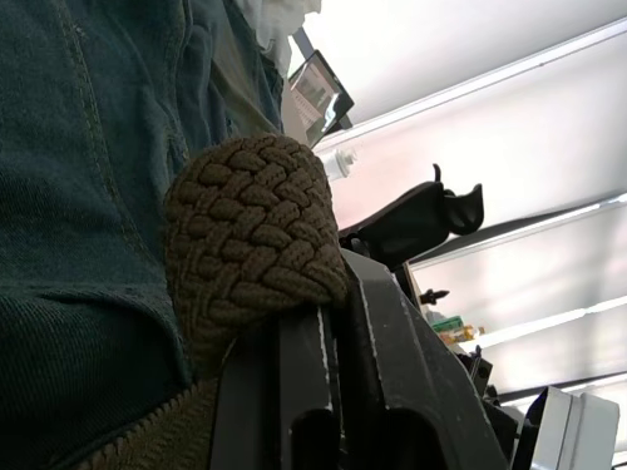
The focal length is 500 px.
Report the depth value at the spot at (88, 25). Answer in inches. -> About 8.8in
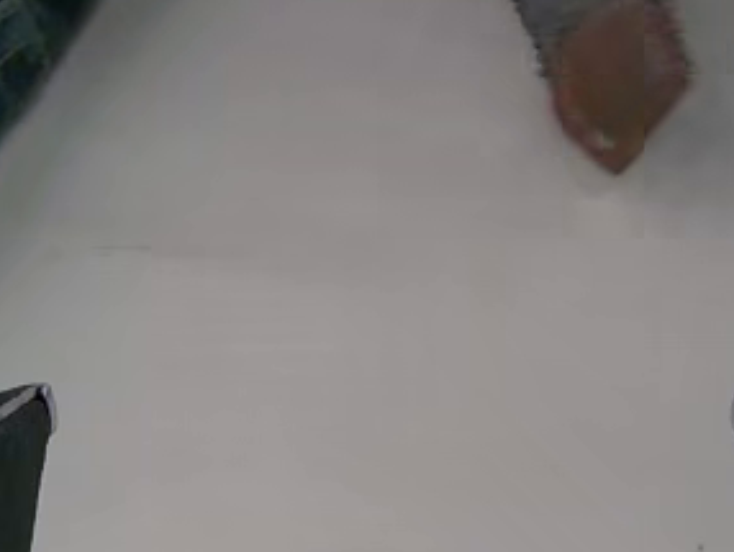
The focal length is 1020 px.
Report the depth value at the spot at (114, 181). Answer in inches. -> About 8.4in
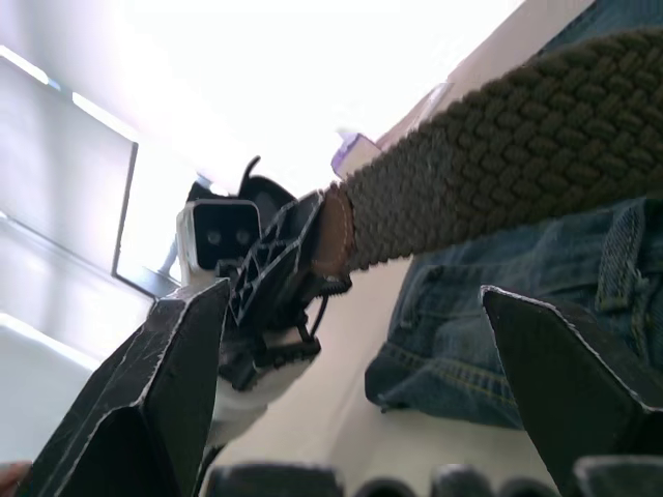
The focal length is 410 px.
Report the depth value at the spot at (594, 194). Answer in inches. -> About 3.1in
